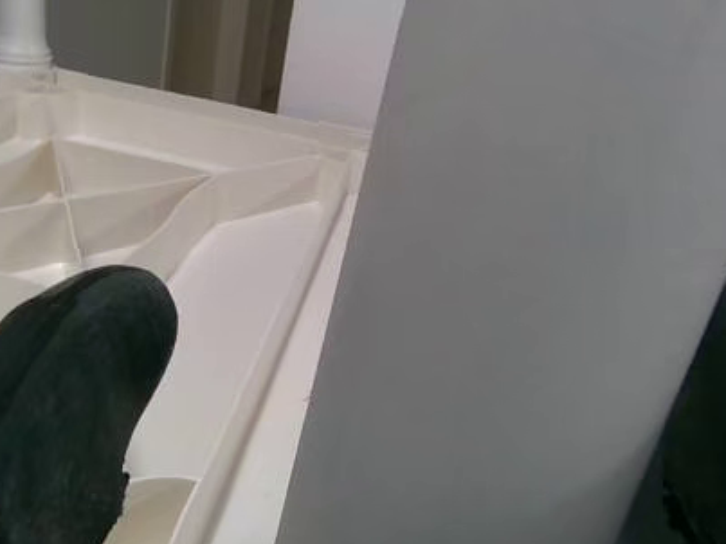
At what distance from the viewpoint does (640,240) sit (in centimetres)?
6.3

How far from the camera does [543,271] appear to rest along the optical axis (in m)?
0.065

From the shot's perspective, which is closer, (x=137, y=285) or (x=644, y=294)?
(x=644, y=294)

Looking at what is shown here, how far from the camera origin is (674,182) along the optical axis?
0.062m

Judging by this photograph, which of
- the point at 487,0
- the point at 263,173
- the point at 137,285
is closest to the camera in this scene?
the point at 487,0

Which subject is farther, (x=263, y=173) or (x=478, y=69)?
(x=263, y=173)

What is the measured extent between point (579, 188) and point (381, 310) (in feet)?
0.072

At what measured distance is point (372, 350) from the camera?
0.074 metres

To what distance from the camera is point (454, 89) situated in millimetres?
64

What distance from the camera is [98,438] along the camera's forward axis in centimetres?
7.6

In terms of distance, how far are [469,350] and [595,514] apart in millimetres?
21

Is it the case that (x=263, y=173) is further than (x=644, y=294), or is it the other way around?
(x=263, y=173)

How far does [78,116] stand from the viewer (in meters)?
0.524

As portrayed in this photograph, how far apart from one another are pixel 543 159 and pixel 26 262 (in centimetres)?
32.4

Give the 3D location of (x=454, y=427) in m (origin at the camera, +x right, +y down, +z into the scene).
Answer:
(0.009, 0.015, 0.072)

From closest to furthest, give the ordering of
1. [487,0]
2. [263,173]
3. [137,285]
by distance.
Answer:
[487,0] < [137,285] < [263,173]

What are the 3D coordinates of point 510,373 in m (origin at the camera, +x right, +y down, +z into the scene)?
(0.013, 0.009, 0.069)

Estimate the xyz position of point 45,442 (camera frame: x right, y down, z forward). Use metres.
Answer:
(-0.029, 0.015, 0.066)

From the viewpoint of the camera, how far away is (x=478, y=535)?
2.93 inches

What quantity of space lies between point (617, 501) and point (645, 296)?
23 millimetres

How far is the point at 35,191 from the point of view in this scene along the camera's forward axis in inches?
16.74
